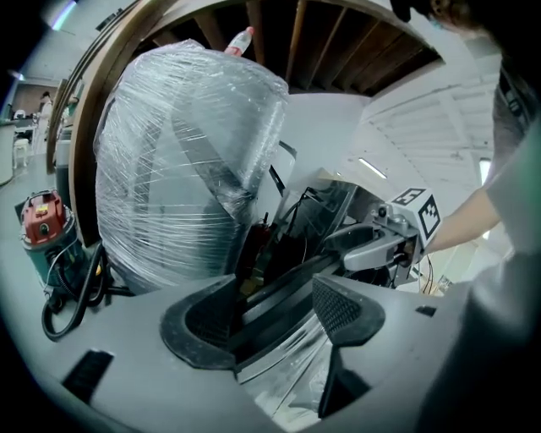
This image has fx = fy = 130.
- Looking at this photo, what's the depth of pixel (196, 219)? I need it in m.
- I'd say 0.317 m.
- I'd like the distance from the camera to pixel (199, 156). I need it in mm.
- Depth: 271 mm.
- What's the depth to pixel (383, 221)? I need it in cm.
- Maybe 18.6 cm.
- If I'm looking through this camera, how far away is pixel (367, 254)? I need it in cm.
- Depth: 14.0 cm.
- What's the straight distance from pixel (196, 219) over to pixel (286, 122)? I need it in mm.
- My estimate is 1577 mm.
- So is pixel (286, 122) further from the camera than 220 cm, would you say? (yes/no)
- No.
